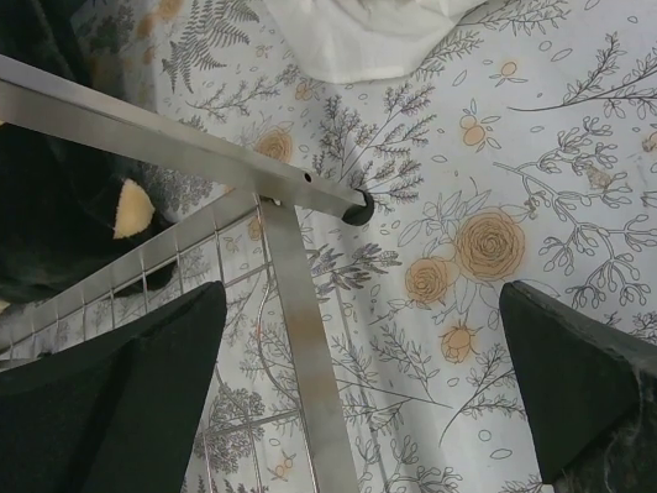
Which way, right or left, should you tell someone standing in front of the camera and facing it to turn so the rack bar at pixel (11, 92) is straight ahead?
right
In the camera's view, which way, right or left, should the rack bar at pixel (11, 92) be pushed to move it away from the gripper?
left
